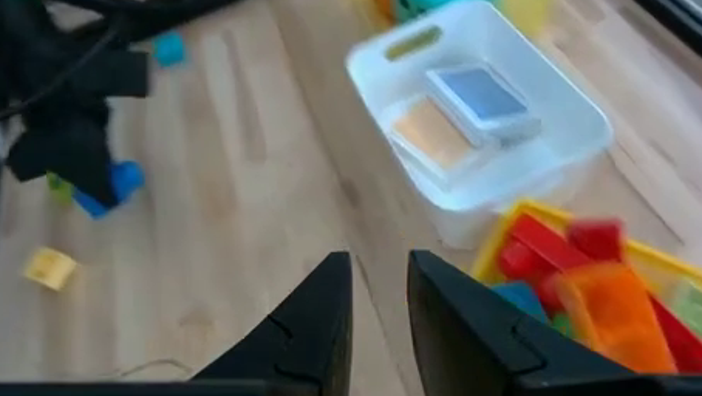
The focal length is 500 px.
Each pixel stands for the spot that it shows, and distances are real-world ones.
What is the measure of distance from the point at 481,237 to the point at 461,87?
0.142 metres

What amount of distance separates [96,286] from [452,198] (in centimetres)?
34.1

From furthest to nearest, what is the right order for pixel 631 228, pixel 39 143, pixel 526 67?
pixel 526 67, pixel 631 228, pixel 39 143

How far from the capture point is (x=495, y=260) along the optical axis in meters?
0.346

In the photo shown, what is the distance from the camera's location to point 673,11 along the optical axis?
1.570ft

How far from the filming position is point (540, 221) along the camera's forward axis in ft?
1.166

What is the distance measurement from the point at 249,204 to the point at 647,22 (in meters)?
0.429

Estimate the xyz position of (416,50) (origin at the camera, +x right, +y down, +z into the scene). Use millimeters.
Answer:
(61, -137, 468)

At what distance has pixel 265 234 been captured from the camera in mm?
462

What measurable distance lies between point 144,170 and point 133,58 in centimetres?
15.4

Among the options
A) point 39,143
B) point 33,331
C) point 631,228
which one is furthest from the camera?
point 33,331

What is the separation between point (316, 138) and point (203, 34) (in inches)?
10.24

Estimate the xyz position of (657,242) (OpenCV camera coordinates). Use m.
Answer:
(0.231, 0.033, 0.381)

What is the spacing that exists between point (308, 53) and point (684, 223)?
0.408 metres

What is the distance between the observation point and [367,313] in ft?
1.317

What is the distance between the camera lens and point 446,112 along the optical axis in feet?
1.473

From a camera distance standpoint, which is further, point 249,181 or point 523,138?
point 249,181

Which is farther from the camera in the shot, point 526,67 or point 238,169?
point 238,169

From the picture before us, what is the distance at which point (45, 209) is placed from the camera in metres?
0.541

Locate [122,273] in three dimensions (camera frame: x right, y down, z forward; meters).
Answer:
(-0.217, 0.071, 0.474)

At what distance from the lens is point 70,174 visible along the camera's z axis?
0.418 m

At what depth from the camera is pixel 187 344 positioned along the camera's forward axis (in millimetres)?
420

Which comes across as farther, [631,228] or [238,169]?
[238,169]
